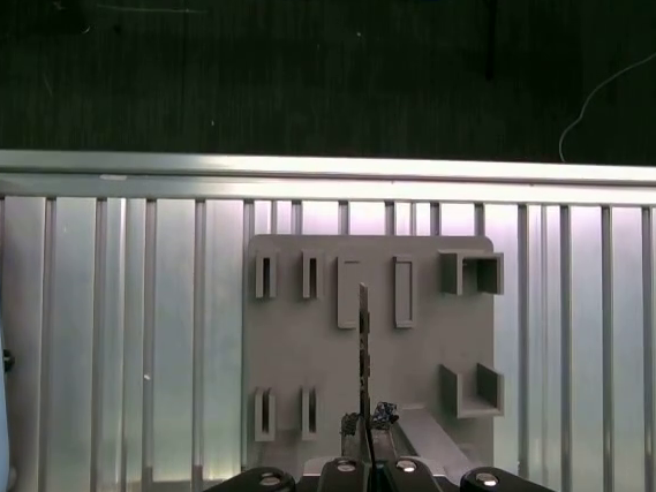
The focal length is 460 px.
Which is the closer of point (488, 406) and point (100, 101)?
point (488, 406)

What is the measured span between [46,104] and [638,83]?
1.612 metres

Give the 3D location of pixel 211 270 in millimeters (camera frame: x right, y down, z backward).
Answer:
(-95, 20, -377)

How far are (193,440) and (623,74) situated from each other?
1.474 meters

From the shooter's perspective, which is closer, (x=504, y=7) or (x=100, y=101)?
(x=100, y=101)

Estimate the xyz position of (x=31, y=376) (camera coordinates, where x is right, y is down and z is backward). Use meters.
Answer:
(-0.236, 0.104, -0.365)

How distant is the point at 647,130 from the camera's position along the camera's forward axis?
128.0 cm

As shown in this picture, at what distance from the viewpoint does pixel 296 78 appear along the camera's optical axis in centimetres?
118.9

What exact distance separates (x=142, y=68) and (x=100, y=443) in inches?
40.99

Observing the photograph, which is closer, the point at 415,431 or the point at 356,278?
the point at 415,431

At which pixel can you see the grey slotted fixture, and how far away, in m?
(419,363), 0.380 m

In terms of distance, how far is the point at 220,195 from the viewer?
379mm

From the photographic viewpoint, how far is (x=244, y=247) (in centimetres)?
37.9

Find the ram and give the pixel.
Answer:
(363,353)

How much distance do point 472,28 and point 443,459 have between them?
1256 mm

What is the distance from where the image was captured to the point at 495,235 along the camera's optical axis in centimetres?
39.5

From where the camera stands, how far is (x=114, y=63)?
1.156 metres

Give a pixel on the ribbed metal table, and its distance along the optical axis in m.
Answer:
(615,341), 0.401 m

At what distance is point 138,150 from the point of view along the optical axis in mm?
1157

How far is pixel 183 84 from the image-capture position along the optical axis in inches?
45.90
